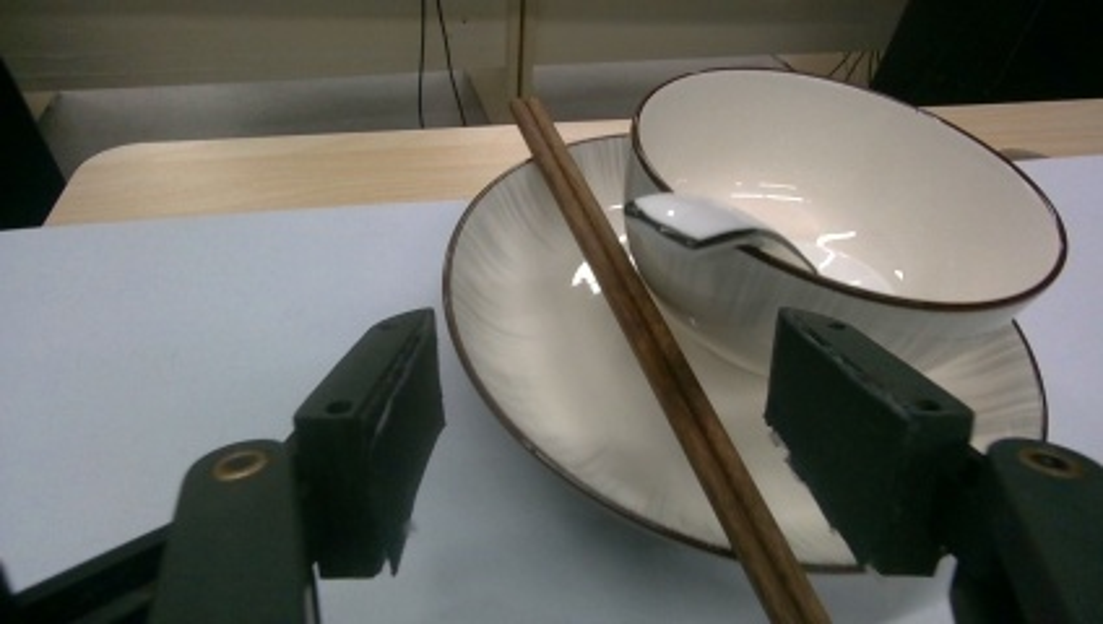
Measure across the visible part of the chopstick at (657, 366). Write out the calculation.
Actual size ≈ 1.1 cm
Edge pixels: (645, 374), (681, 354)
Size in pixels = √((681 − 645)² + (374 − 354)²) = 41 px
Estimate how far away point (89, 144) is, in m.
1.029
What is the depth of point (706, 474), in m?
0.128
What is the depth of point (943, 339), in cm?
12.7
